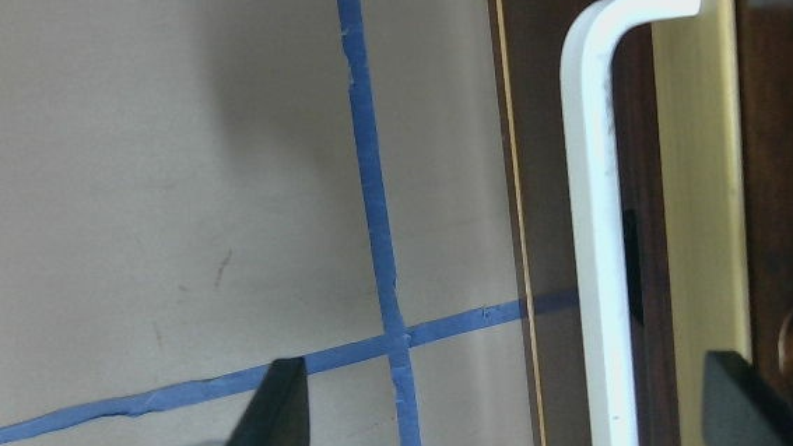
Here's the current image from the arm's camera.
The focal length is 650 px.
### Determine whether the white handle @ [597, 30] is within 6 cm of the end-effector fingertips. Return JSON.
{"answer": false}

